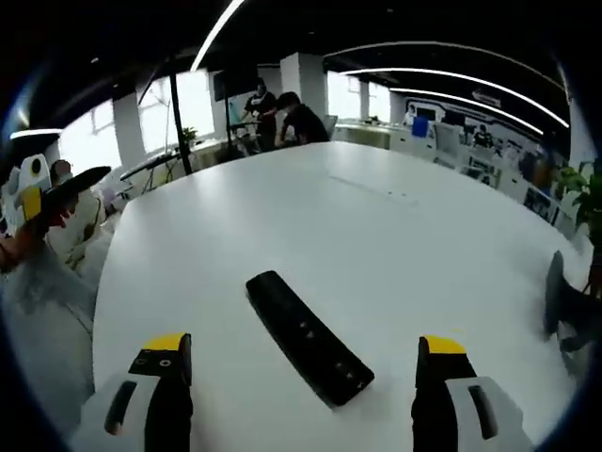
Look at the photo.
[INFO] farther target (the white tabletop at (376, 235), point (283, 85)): Point (283, 85).
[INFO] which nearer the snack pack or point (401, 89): Snack pack not visible.
